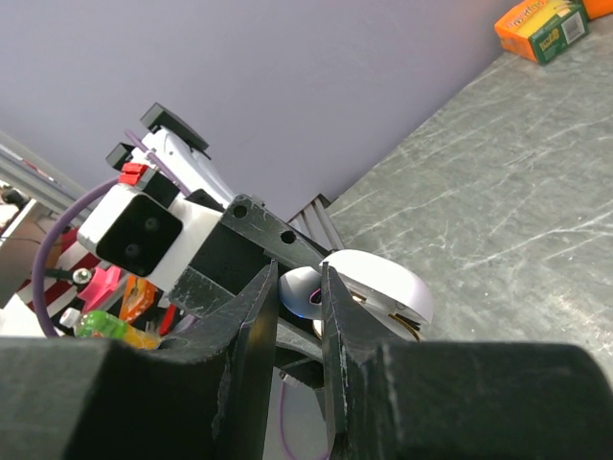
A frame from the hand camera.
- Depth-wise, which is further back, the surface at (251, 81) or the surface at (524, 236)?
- The surface at (251, 81)
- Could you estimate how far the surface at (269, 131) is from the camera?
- About 67.2 centimeters
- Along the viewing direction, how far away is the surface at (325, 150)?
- About 71.5 centimeters
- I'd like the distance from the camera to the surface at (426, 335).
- About 43.7 centimeters
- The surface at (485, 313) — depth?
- About 40.7 centimeters
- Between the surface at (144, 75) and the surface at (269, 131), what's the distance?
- About 21.6 centimeters
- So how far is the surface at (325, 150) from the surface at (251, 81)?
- About 18.3 centimeters
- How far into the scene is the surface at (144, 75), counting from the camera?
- About 57.9 centimeters
